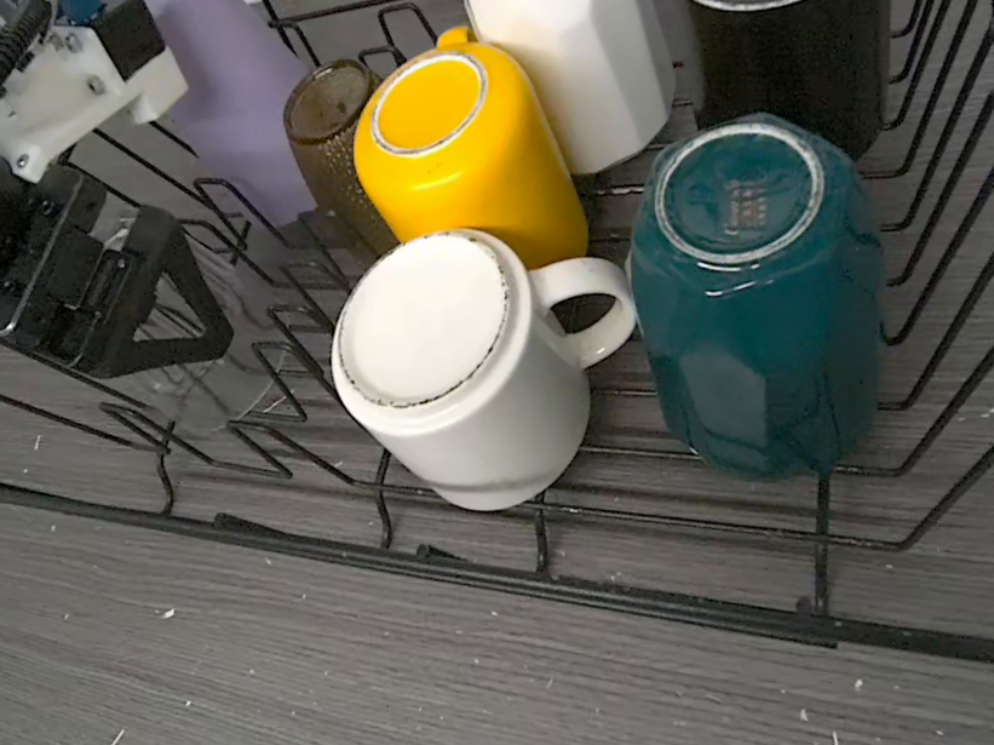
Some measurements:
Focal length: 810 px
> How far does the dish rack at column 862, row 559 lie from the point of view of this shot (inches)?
Roughly 12.0 inches
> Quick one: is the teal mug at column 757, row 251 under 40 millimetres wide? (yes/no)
No
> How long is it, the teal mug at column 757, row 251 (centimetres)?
Roughly 12.1 centimetres
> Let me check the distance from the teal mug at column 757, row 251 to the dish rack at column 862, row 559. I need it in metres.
Roughly 0.144 metres
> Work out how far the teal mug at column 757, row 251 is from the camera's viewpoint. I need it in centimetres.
Roughly 22.6 centimetres
